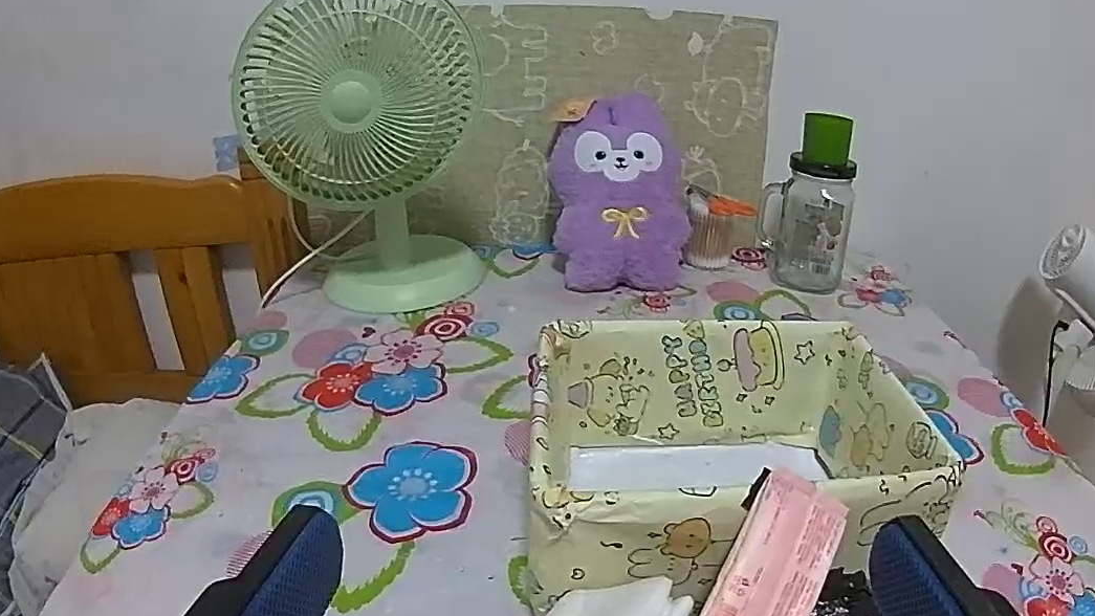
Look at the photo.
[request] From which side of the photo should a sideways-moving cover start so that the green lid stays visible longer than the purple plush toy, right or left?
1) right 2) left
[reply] 2)
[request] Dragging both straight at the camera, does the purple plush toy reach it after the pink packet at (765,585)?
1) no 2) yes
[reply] 2)
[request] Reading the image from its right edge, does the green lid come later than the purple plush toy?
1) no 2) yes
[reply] 1)
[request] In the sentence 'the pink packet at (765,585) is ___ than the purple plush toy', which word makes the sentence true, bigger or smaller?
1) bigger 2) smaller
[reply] 2)
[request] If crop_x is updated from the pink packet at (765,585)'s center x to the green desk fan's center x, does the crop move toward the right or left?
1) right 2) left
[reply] 2)
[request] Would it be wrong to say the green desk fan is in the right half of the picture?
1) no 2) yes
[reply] 2)
